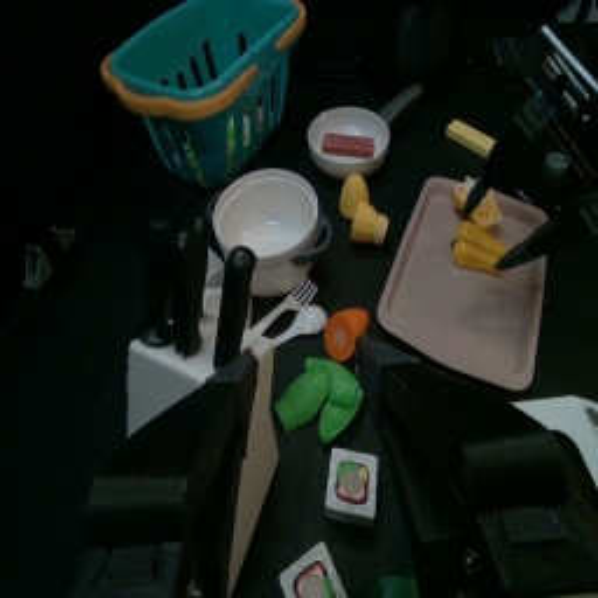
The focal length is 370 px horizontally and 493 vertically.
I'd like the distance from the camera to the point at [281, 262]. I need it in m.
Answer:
0.392 metres
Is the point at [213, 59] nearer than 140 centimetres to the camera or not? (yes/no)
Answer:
Yes
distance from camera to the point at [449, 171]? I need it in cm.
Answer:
52.8 centimetres
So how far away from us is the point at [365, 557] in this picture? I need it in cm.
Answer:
28.9 centimetres
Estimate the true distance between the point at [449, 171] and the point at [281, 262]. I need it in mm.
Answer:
294 millimetres
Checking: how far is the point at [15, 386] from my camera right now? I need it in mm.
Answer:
394 millimetres
